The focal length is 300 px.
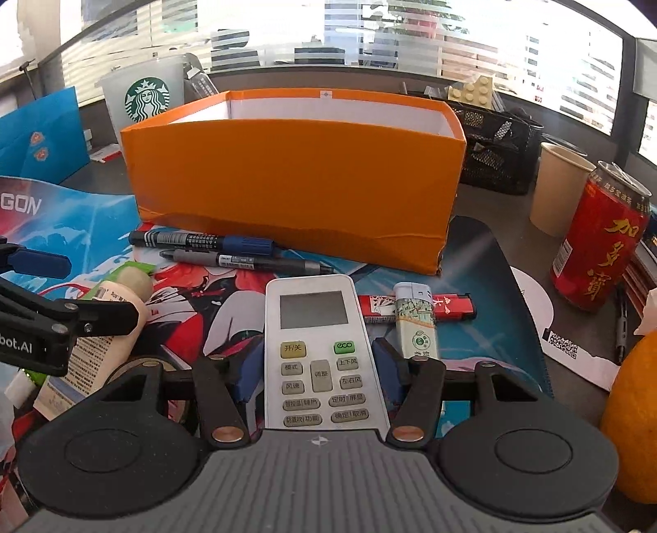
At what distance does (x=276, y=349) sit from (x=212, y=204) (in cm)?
14.9

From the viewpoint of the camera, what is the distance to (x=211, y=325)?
185mm

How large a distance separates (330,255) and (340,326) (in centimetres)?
9.7

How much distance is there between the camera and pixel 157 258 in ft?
0.786

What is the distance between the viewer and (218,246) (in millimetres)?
231

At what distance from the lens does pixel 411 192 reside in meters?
0.182

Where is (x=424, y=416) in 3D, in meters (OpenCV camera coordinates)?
(0.025, 0.034, 0.063)

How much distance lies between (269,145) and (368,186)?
70 mm

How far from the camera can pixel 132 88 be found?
0.320 metres

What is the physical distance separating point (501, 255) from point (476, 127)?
20.0cm

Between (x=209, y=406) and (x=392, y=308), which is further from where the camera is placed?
(x=392, y=308)

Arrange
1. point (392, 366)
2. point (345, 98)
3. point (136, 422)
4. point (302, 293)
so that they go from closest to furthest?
point (136, 422) < point (392, 366) < point (302, 293) < point (345, 98)

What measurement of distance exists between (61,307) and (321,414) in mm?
126

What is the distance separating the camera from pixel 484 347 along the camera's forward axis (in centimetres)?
16.7

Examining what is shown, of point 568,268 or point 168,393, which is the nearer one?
point 168,393

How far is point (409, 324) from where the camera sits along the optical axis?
16.4 centimetres

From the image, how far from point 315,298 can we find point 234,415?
100mm

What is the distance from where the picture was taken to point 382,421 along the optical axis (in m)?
0.113

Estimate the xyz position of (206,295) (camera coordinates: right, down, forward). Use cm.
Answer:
(-7.8, 1.6, 20.6)

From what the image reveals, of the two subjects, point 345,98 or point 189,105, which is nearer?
point 189,105

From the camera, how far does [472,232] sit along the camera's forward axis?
0.878 feet

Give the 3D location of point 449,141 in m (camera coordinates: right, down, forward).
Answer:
(0.077, -0.076, 0.155)

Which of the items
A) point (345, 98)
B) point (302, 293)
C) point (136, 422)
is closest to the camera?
point (136, 422)
